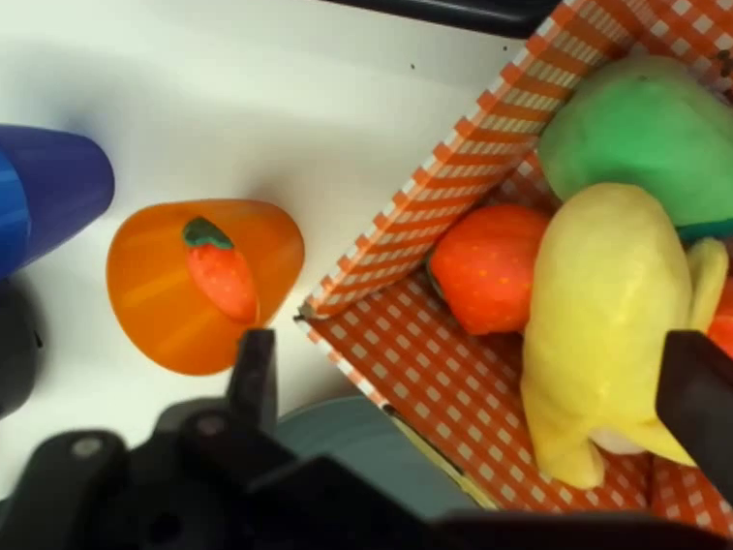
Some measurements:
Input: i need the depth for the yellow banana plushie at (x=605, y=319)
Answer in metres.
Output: 0.235 m
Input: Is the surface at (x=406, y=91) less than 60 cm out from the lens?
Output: Yes
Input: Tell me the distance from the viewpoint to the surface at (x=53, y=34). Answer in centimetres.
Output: 38.7 cm
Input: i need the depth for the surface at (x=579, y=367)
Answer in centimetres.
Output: 25.0 cm
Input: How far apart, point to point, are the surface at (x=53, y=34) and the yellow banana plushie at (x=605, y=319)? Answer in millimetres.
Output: 330 mm
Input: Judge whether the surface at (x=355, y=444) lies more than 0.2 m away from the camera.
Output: Yes
